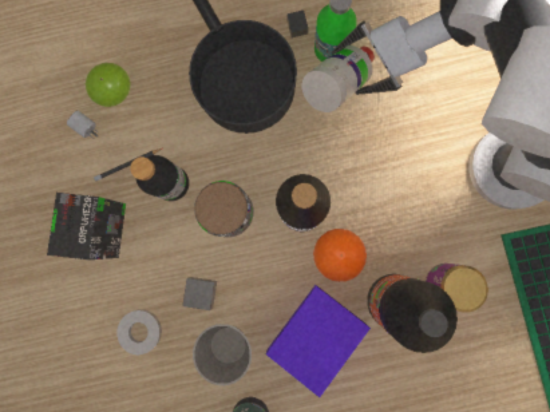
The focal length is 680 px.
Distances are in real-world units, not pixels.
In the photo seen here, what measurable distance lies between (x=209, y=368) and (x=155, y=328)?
114 mm

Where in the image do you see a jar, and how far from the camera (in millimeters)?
(224, 209), 1014 millimeters

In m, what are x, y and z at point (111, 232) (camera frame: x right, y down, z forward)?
(-0.257, 0.041, 1.070)

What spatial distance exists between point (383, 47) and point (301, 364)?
1.604 ft

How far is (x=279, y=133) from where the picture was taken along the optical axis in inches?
44.89

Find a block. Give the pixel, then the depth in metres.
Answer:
(297, 23), 1.117 metres

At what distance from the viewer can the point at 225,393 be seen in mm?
1119

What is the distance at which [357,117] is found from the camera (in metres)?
1.138

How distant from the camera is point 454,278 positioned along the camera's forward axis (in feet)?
3.276

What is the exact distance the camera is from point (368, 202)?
1.130 m

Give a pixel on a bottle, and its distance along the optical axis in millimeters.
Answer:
(337,78), 961 millimeters

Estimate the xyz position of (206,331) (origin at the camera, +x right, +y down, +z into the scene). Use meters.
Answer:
(-0.102, 0.184, 1.029)

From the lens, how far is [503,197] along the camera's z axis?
1.090 meters

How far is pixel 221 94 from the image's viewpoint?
44.98 inches

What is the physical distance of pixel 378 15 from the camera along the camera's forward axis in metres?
1.147
